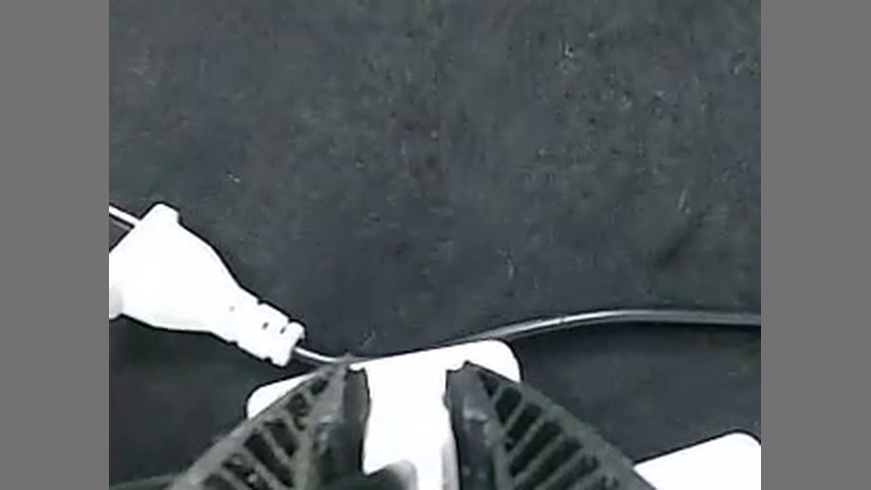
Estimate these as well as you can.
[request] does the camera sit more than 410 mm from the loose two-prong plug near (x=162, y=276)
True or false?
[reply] False.
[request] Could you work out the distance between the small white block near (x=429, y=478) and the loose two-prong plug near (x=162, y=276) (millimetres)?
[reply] 87 mm.
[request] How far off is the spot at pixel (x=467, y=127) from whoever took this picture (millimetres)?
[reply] 203 mm.
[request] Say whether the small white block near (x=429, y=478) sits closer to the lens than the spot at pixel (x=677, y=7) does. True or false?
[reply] True.
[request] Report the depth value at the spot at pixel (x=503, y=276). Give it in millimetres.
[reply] 192 mm.
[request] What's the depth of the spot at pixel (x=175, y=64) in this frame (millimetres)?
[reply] 217 mm.
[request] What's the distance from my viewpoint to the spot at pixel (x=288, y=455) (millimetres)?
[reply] 113 mm.
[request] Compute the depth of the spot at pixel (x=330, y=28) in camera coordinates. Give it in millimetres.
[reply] 215 mm.
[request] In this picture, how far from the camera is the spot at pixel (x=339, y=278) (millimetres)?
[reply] 196 mm.
